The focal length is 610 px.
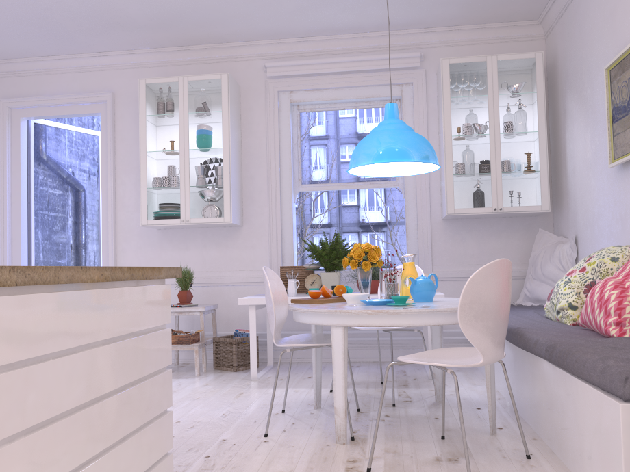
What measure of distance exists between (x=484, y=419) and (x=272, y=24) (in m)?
3.66

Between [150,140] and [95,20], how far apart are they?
106cm

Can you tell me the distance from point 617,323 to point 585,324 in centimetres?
41

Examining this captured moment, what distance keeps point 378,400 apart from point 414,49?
10.6 ft

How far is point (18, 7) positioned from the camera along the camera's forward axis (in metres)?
4.75

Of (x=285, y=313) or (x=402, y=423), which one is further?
(x=285, y=313)

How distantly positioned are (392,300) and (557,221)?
271 cm

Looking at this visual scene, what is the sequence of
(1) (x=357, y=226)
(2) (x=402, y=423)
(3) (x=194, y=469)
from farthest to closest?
1. (1) (x=357, y=226)
2. (2) (x=402, y=423)
3. (3) (x=194, y=469)

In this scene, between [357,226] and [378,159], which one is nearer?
[378,159]

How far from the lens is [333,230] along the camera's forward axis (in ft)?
29.0

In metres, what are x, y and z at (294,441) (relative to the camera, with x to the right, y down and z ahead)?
(-0.10, 0.98, 2.89)

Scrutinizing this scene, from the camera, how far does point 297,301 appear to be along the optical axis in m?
3.44

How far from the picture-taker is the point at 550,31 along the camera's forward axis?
518 cm

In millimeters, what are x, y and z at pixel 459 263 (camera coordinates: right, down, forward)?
(1264, 244, 5335)

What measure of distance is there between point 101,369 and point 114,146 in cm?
441

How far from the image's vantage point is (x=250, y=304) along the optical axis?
14.8ft

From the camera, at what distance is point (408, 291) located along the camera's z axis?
136 inches

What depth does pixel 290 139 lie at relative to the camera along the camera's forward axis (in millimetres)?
5610

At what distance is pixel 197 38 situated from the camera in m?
5.50

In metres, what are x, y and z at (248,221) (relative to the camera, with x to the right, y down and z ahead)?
(-0.61, -0.14, 5.58)

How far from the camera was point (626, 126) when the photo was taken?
3.47 m

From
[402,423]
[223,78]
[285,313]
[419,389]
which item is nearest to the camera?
[402,423]

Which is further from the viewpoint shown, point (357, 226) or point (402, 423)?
point (357, 226)
